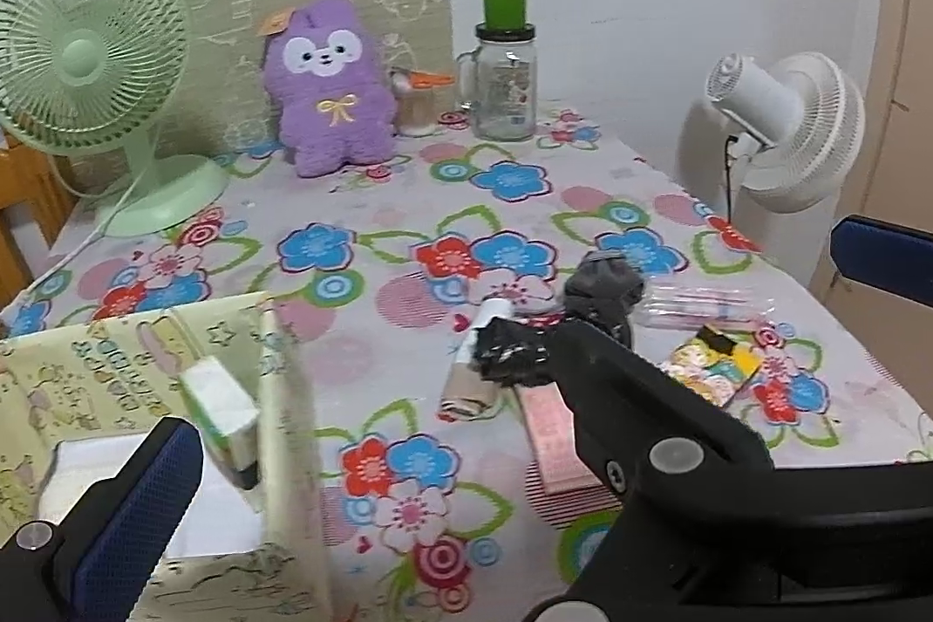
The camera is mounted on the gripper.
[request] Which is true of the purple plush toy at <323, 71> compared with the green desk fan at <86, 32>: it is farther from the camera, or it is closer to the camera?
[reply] farther
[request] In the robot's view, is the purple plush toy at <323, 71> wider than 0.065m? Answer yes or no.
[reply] yes
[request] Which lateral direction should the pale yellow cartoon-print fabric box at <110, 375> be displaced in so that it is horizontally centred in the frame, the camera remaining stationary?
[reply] right
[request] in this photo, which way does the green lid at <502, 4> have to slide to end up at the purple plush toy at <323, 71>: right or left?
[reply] left
